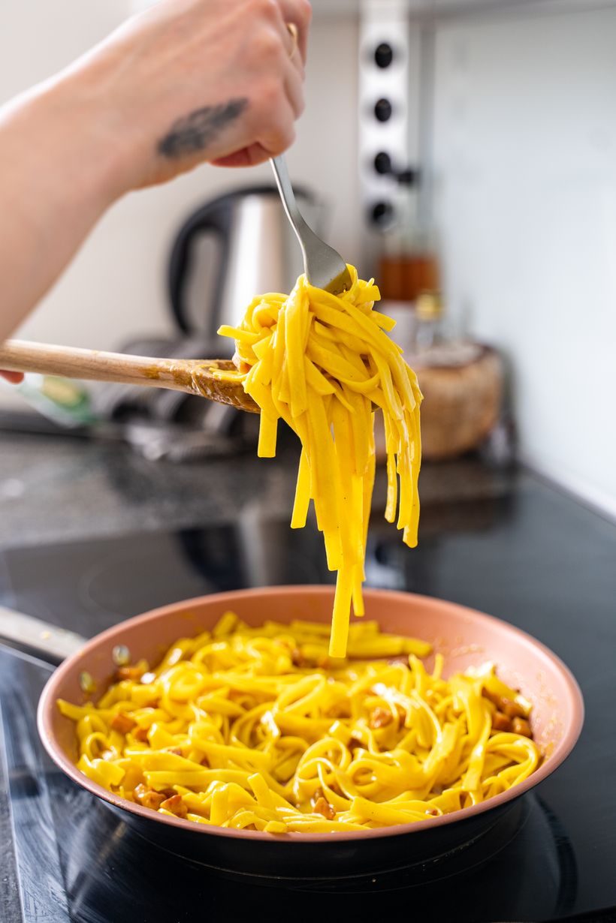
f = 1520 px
Between the kettle handle at <184, 248> and the metal fork, which is further from where the shot was taken? Answer: kettle handle
Tell me the distance between the camera and the stainless steel kettle. (Unit: m) Answer: 1.55
